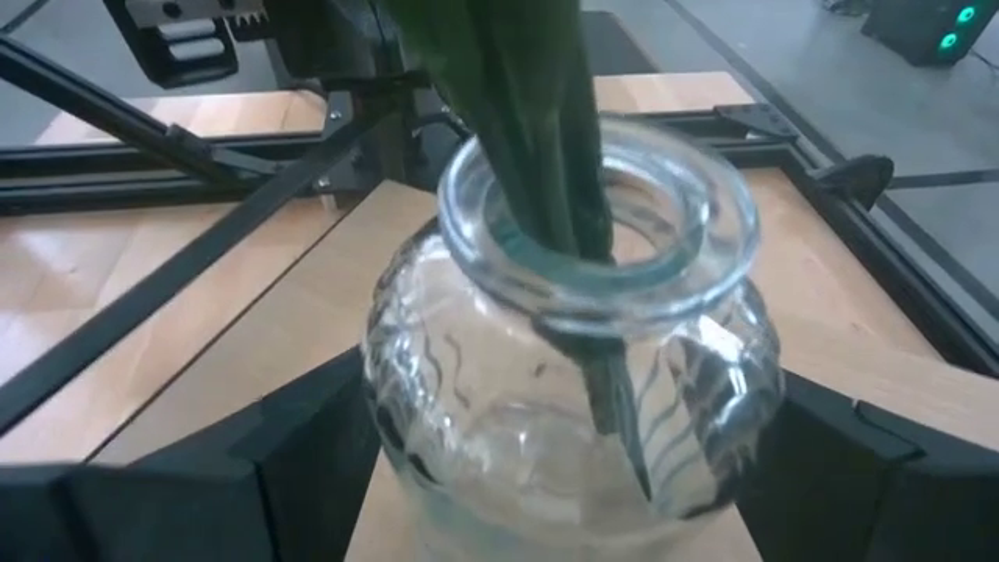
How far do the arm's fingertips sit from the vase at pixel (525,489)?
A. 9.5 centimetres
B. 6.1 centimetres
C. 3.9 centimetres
C.
